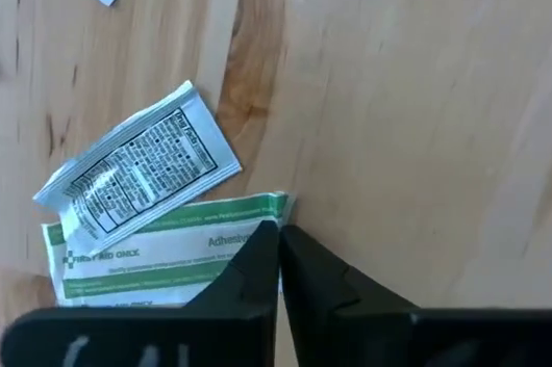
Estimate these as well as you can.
If this photo were printed as a transparency, would the white printed packet @ (141, 171) appear on the left or right when viewed face-down?
A: right
B: left
A: right

Treating the picture as a map oriented with north at the top, which is further south: the green-and-white bandage strip or the white printed packet @ (141, 171)?
A: the green-and-white bandage strip
B: the white printed packet
A: the green-and-white bandage strip

Moving sideways at a steady speed, the green-and-white bandage strip would exit the picture quickest by heading which way, right or left?
A: right
B: left
B: left

If I add a logo on one half, which half keeps it off the white printed packet @ (141, 171), right or left?
A: right
B: left
A: right

